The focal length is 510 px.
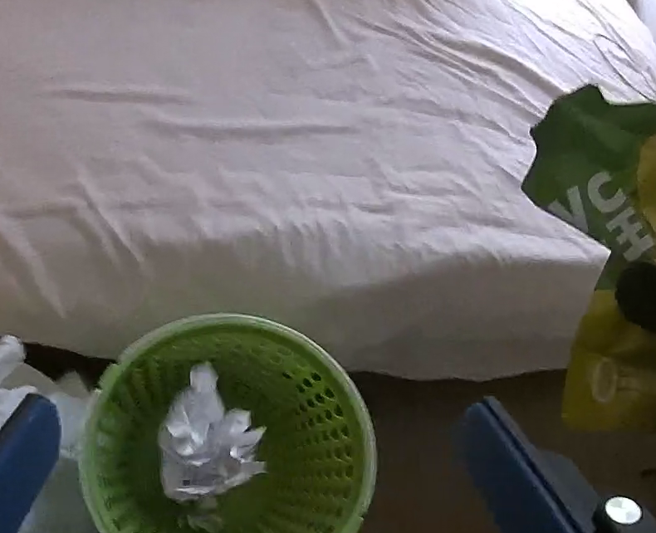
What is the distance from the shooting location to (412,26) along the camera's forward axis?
0.81 meters

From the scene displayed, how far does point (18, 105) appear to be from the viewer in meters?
0.52

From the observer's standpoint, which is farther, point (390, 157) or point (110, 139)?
point (390, 157)

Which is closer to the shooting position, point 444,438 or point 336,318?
point 336,318

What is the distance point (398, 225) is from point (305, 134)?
16.4cm

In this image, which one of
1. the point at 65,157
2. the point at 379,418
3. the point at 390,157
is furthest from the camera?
the point at 379,418

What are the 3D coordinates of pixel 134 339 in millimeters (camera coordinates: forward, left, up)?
(516, 206, -78)

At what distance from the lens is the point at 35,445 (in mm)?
93

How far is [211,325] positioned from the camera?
1.522 feet

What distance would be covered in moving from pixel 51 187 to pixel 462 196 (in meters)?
0.51

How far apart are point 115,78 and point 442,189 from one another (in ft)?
1.46

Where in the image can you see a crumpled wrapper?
[205,446]

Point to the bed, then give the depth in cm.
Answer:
[227, 76], 63.5 cm

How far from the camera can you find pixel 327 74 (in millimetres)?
691

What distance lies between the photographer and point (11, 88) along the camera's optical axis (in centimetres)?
52.7

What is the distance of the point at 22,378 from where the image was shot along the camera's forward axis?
1.455 ft

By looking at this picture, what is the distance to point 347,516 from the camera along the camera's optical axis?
17.32 inches

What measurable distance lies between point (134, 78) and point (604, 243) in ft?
1.98

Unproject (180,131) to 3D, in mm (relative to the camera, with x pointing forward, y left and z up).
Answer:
(575, 172, 161)
